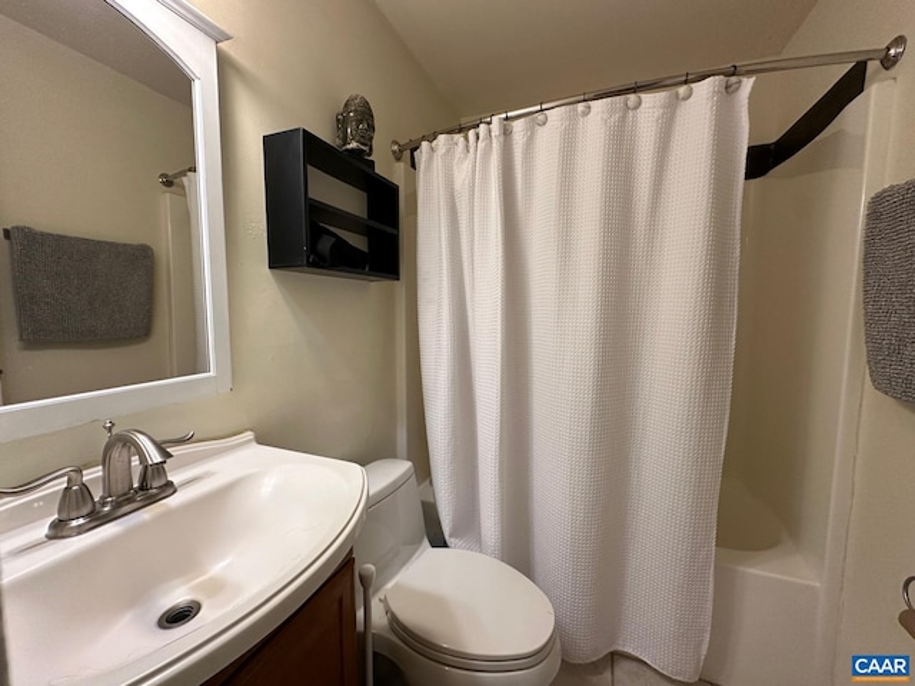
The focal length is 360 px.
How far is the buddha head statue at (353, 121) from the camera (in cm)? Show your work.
Edge pixels: (355, 94), (355, 154)
Real size: about 19.8 cm
Apparent size = 154 - 94 = 60 px
Distance = focal length * real size / apparent size = 360 * 19.8 / 60 = 118.8 cm
